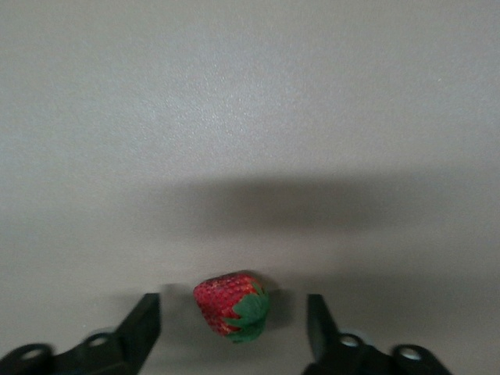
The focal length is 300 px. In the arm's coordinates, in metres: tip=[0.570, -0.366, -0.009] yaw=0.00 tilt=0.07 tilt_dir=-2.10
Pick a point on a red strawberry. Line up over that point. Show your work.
Red strawberry: at (233, 300)
Going straight down, the gripper lands at: (233, 305)
Gap right in the image: about 0.003 m
Gap up in the image: about 0.013 m
Image right, in the arm's axes = (cos(yaw), sin(yaw)) = (cos(0.00), sin(0.00)) = (1.000, 0.000)
Image up, in the arm's axes = (-sin(yaw), cos(yaw)) = (0.000, 1.000)
Move = gap right * image right + gap up * image up = 0.003 * (1.000, 0.000) + 0.013 * (0.000, 1.000) = (0.003, 0.013) m
Goal = tip + move = (0.570, -0.366) + (0.003, 0.013) = (0.573, -0.353) m
Length of the move = sqrt(0.003^2 + 0.013^2) = 0.013 m
Lined up to begin with (within 0.02 m)? 0.013 < 0.02, so yes
